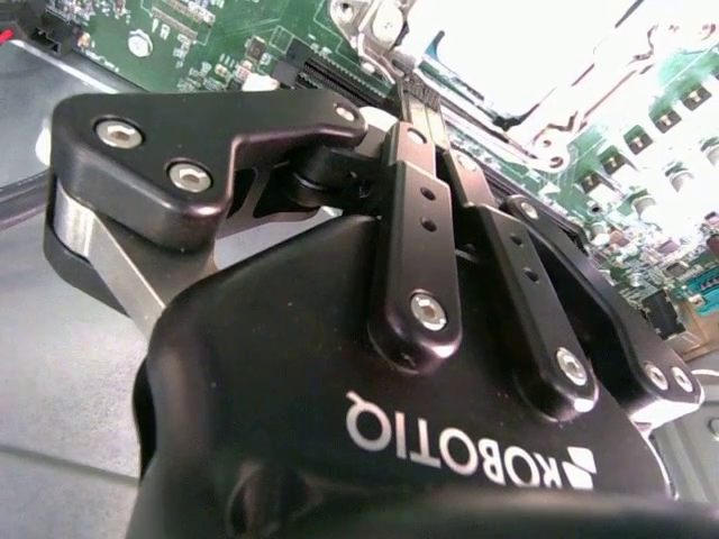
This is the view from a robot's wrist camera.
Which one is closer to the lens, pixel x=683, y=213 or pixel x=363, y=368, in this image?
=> Pixel x=363, y=368.
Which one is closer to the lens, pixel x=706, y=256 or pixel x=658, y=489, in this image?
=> Pixel x=658, y=489.
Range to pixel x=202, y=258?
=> 88mm.
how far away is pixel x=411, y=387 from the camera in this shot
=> 75mm.
